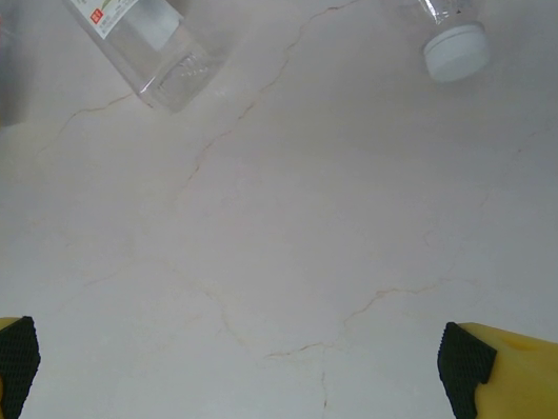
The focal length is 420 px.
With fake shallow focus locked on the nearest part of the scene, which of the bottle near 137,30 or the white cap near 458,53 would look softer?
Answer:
The bottle
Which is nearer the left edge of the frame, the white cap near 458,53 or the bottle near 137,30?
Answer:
The bottle
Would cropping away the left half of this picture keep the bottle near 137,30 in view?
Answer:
No
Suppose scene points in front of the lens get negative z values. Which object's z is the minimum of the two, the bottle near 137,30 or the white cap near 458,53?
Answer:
The bottle
